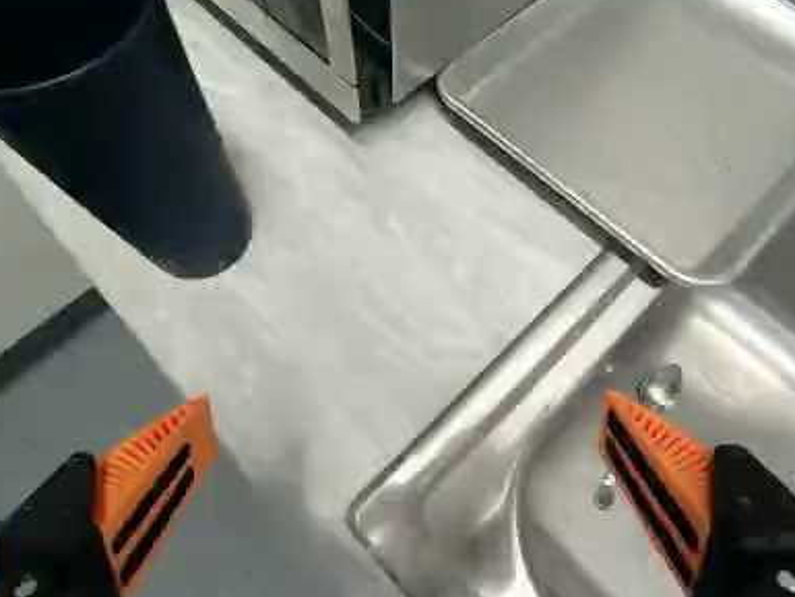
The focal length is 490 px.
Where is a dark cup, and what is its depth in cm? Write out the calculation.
Pixel: (46, 34)
Edge pixels: (45, 172), (170, 21)
Apparent size = √((170 - 45)² + (172 - 21)²) = 196 px
Physical size ≈ 7.9 cm
Distance = focal length × physical size / apparent size = 490 × 7.9 / 196 = 19.8 cm
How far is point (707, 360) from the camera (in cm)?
48.7
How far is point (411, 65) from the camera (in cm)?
31.4
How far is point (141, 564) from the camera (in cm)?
13.5
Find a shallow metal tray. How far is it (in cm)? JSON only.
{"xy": [694, 77], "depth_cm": 37.0}
